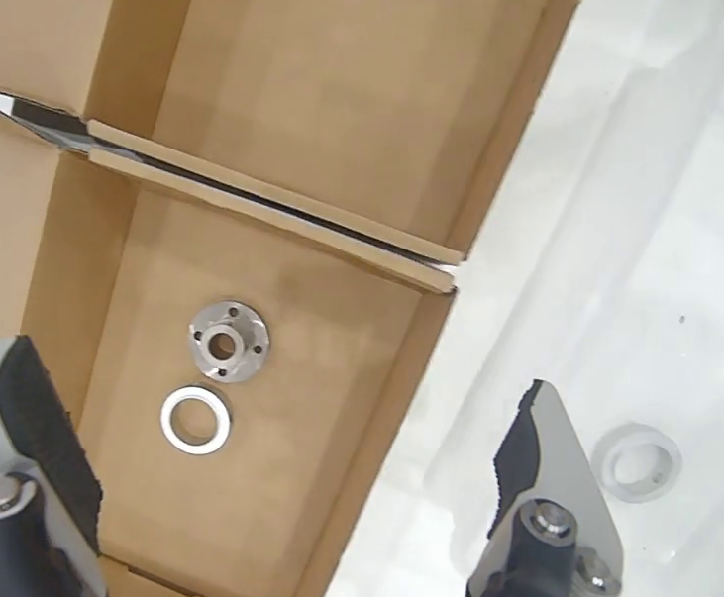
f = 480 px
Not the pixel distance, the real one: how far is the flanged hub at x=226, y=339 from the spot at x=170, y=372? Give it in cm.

about 5.2 centimeters

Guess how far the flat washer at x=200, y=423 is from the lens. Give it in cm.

about 32.1 centimeters

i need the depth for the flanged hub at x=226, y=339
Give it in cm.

about 30.9 centimeters

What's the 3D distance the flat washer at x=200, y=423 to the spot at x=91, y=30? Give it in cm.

about 24.6 centimeters

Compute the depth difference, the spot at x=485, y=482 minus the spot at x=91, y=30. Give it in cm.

about 8.4 centimeters

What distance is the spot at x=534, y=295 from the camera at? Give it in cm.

about 31.8 centimeters

